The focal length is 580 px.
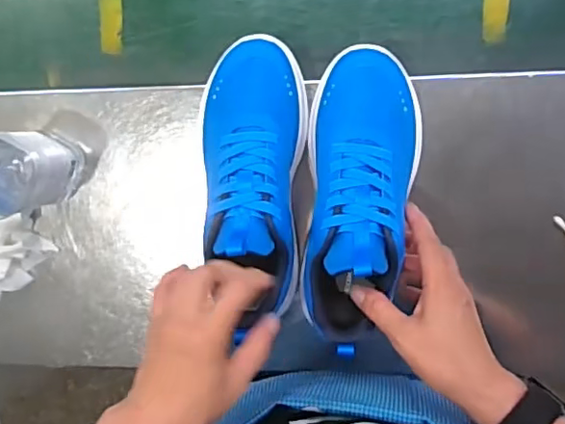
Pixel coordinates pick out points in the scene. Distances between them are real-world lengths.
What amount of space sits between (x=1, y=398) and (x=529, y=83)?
1.27 metres

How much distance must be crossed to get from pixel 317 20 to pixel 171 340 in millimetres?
311

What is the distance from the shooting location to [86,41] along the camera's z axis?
537 millimetres

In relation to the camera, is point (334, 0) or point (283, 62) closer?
point (283, 62)

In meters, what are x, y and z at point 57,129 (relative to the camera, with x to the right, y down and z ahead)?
(-0.210, -0.077, 0.530)

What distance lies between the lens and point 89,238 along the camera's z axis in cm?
53.9

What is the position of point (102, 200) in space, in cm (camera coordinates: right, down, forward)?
(-16.8, -1.0, 53.4)

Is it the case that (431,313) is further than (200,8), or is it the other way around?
(200,8)

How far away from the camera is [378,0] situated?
0.52 meters

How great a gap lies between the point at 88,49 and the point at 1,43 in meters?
0.09

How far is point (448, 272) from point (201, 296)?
17.8 centimetres

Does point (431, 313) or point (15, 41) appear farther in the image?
point (15, 41)

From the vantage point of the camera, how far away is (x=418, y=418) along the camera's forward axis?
1.351 ft

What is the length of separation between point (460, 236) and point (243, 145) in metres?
0.21

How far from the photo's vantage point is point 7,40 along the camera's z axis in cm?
54.8

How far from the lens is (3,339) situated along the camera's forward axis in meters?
0.57

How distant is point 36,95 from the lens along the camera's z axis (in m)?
0.51

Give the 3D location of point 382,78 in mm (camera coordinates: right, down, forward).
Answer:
(78, -104, 457)

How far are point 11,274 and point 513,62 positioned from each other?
0.50m

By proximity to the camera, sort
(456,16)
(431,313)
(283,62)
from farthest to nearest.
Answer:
(456,16)
(283,62)
(431,313)

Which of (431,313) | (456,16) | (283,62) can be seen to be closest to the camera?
(431,313)

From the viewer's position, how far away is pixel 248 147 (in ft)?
1.47

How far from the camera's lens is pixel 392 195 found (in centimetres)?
43.6
